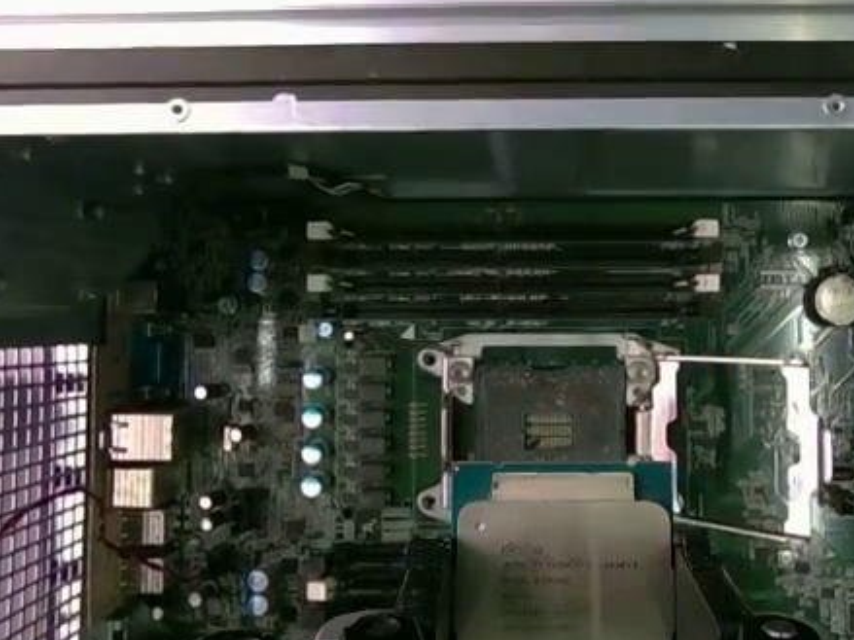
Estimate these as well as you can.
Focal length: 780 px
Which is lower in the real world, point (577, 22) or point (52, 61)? Point (577, 22)
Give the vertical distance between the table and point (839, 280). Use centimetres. 2.2 cm
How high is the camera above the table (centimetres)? 32.2 cm
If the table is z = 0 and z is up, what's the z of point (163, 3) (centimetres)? 0.0 cm
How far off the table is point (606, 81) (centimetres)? 16.5 cm
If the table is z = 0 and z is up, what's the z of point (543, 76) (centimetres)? 16.6 cm
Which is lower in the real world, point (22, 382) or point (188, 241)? Point (188, 241)
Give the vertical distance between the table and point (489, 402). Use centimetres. 1.8 cm
